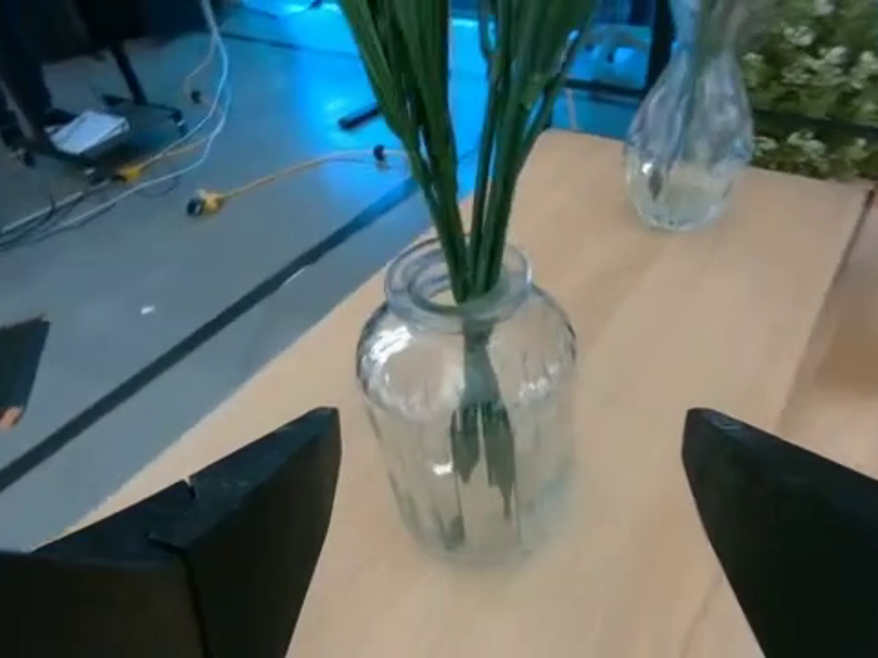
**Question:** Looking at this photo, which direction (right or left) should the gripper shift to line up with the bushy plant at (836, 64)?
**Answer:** right

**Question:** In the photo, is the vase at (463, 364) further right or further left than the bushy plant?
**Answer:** left

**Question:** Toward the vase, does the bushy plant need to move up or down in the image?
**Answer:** down

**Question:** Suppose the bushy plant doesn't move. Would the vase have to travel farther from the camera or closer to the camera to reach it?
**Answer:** farther

